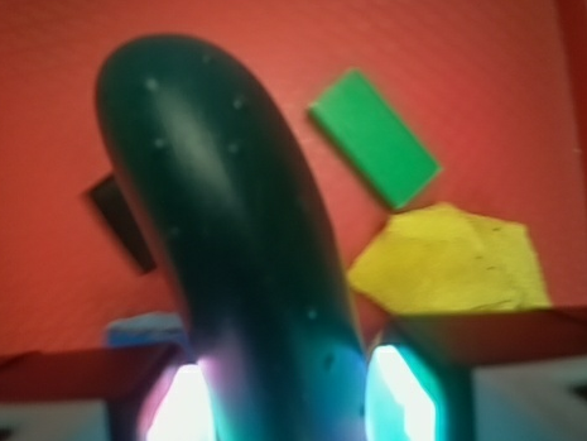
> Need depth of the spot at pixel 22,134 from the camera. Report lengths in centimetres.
18.2 centimetres
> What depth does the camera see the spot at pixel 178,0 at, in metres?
0.186 metres
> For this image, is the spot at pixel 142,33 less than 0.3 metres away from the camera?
yes
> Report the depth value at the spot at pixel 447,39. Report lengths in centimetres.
20.0 centimetres
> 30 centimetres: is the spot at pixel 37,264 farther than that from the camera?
no
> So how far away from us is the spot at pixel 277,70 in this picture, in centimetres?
19.2 centimetres
